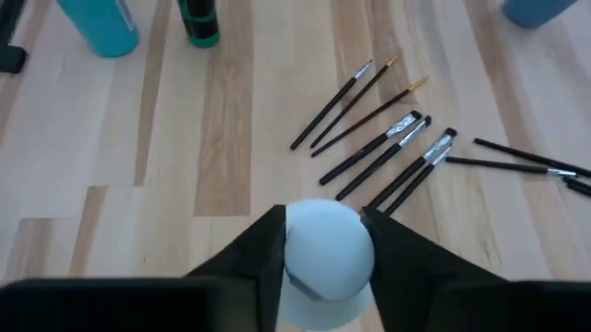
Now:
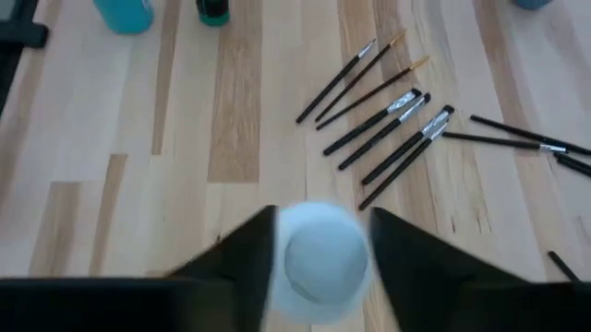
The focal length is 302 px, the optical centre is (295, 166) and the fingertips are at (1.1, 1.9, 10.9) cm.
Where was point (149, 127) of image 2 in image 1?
[131, 156]
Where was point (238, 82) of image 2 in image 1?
[228, 106]
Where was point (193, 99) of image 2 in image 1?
[179, 125]
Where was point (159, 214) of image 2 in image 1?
[140, 252]
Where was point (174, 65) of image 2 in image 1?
[160, 89]
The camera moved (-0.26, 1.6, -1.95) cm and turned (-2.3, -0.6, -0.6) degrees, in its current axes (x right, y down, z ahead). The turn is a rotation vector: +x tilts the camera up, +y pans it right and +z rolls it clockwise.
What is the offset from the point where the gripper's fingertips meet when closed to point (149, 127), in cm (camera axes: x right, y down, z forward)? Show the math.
Match in image 1: (131, 156)
Lens distortion: small
With the camera's turn undone = (131, 156) rotated by (2.3, 0.6, 0.6) degrees = (135, 142)
Shift in y = 142 - 127 = 15 px
Pixels from centre = 142 - 166 = -24 px
Depth = (focal length × move down - pixels from centre × move ahead) / shift = (302 × 1.6 - (-24) × (-1.95)) / 15 = (483.2 - 46.8) / 15 = 436.4 / 15 = 29.1 cm
Right of the camera = (x - centre x) × depth / focal length = (149 - 295) × 29.1 / 302 = -14.1 cm
Down from the camera = (y - centre y) × depth / focal length = (127 - 166) × 29.1 / 302 = -3.8 cm
Offset = (right, down, depth) - fingertips = (-14.1, -3.8, 29.1) - (1.1, 1.9, 10.9) = (-15.2, -5.7, 18.2) cm
Would closing now pinch that exact spot? no
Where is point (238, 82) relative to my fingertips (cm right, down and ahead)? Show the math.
Match in image 1: (228, 106)
Lens distortion: small
With the camera's turn undone = (228, 106) rotated by (2.3, 0.6, 0.6) degrees = (231, 93)
Shift in y = 93 - 82 = 11 px
Pixels from centre = 93 - 166 = -73 px
Depth = (focal length × move down - pixels from centre × move ahead) / shift = (302 × 1.6 - (-73) × (-1.95)) / 11 = (483.2 - 142.35) / 11 = 340.85 / 11 = 31.0 cm
Right of the camera = (x - centre x) × depth / focal length = (238 - 295) × 31.0 / 302 = -5.9 cm
Down from the camera = (y - centre y) × depth / focal length = (82 - 166) × 31.0 / 302 = -8.6 cm
Offset = (right, down, depth) - fingertips = (-5.9, -8.6, 31.0) - (1.1, 1.9, 10.9) = (-7.0, -10.5, 20.1) cm
Would closing now pinch that exact spot? no
